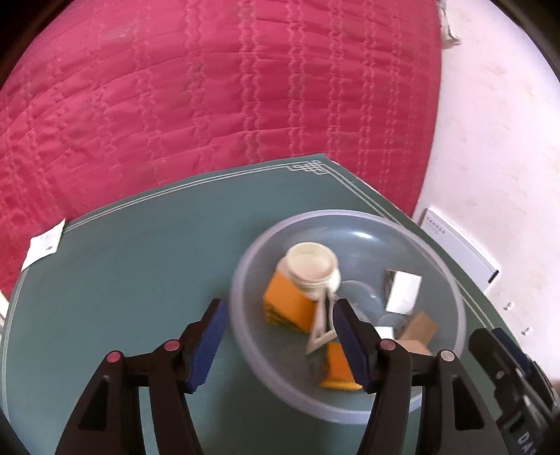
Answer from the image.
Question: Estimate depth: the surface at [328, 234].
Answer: 24.6 cm

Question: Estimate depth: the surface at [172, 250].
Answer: 25.0 cm

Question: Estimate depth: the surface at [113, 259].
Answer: 23.5 cm

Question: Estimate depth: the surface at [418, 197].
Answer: 74.8 cm

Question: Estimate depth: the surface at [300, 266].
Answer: 19.9 cm

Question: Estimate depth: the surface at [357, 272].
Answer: 22.5 cm

